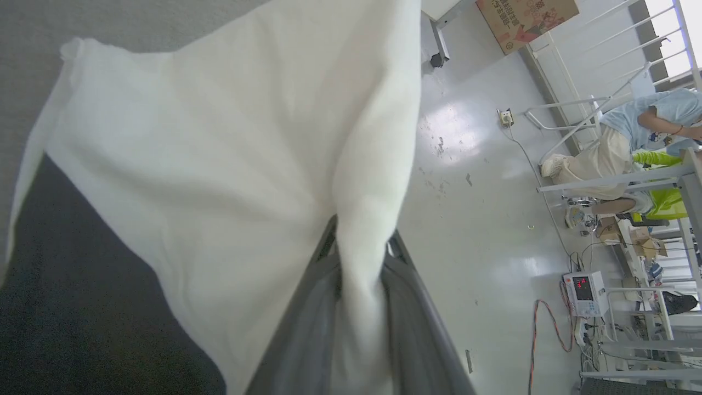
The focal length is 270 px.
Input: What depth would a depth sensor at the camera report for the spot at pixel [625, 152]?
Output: 1.68 meters
